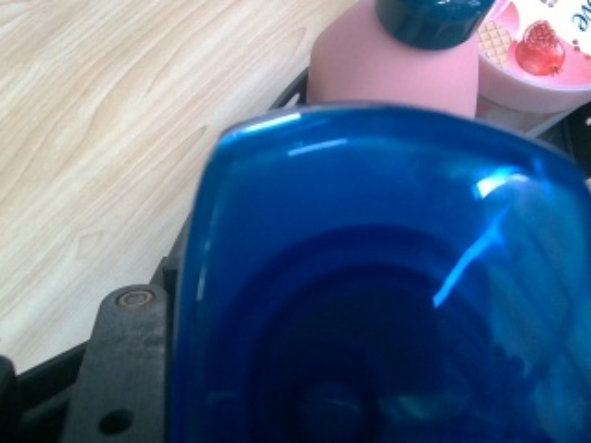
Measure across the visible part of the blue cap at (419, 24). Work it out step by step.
True size ≈ 3.0 cm
Edge pixels: (383, 24), (477, 24)
Size in the image = 477 − 383 = 94 px
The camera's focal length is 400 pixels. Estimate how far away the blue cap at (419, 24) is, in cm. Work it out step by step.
Depth = focal length × true size / size in the image = 400 × 3.0 / 94 = 12.8 cm
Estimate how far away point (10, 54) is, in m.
0.279
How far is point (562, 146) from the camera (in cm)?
24.6
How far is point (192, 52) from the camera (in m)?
0.274
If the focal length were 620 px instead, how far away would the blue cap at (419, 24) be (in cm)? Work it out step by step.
Depth = focal length × true size / size in the image = 620 × 3.0 / 94 = 19.8 cm
